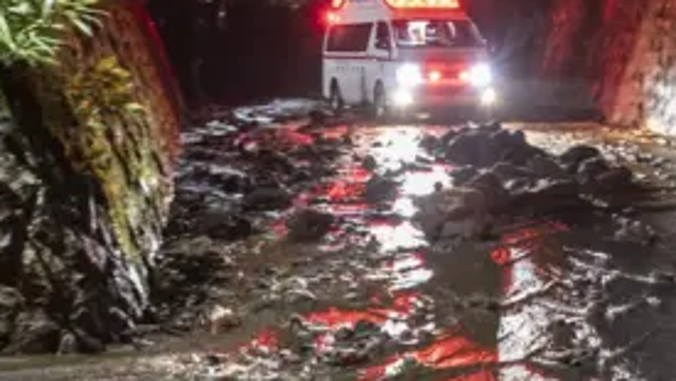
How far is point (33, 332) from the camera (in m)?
6.20
